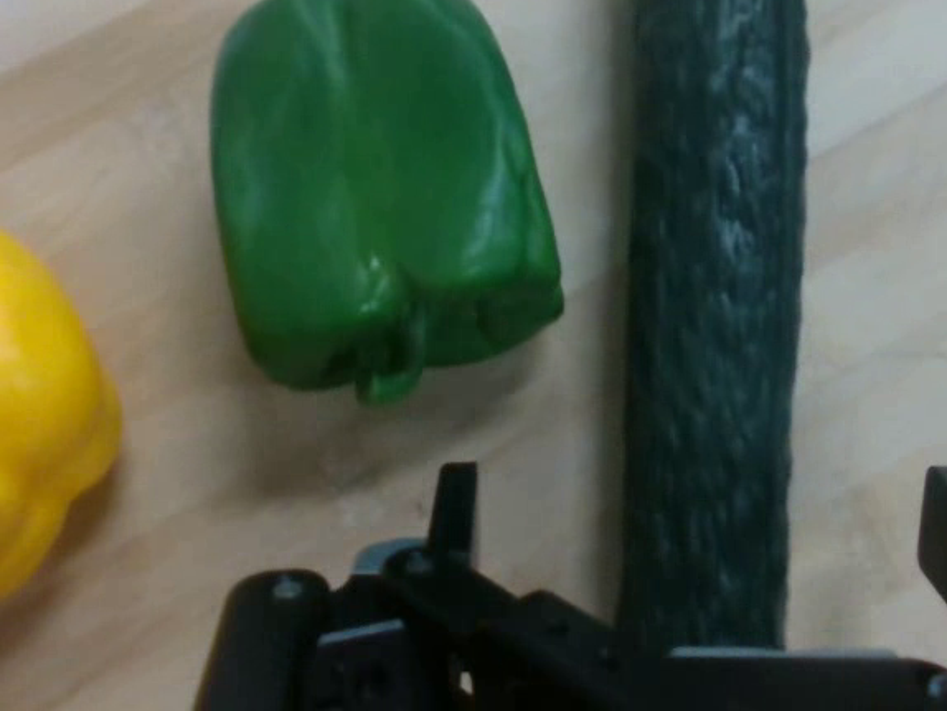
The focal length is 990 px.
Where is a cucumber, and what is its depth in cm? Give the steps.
Pixel: (720, 10)
Endpoints: (629, 283), (798, 287)
Size in pixels = sqrt((798 - 629)^2 + (287 - 283)^2) = 169 px
Actual size ≈ 3.6 cm
Depth = focal length * actual size / size in pixels = 990 * 3.6 / 169 = 21.1 cm
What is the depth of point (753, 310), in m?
0.208
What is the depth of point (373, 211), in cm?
19.0
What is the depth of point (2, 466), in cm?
18.2
